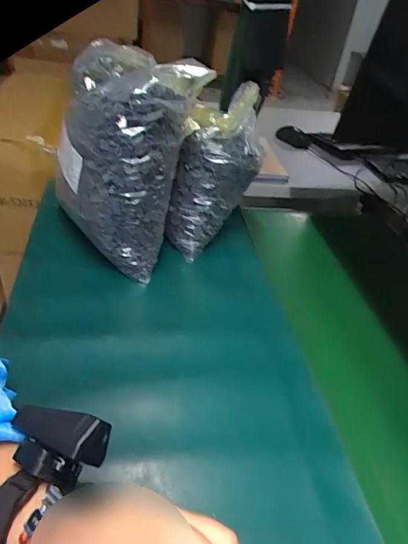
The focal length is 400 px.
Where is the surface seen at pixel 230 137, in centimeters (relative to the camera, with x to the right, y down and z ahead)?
(3.8, -18.8, 55.3)

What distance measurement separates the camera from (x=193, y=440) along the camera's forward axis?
405mm

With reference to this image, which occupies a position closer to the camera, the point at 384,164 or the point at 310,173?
the point at 310,173

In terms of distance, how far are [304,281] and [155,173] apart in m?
0.272

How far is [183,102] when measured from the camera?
1.613ft

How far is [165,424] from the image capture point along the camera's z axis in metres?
0.414

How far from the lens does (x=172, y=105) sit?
0.477 metres

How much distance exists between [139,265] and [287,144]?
64.8 centimetres

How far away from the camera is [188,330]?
51.9 cm

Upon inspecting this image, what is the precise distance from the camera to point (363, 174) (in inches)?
39.29

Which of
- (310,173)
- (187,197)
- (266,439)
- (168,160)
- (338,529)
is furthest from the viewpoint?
(310,173)

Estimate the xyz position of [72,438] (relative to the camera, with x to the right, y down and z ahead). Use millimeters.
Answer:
(-87, 110, 263)

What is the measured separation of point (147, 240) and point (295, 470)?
1.086 ft

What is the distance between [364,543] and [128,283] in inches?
15.49

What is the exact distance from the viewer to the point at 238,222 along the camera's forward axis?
69.7 centimetres

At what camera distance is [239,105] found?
52.4 centimetres

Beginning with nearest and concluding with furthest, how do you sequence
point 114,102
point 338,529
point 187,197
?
point 338,529 < point 114,102 < point 187,197

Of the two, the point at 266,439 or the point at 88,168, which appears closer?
the point at 266,439

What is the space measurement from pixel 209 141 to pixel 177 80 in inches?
4.26

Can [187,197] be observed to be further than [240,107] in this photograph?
Yes

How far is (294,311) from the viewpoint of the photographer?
555 millimetres

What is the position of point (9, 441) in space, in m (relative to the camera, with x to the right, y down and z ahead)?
(-0.143, 0.125, 0.291)

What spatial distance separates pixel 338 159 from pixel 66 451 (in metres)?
0.956
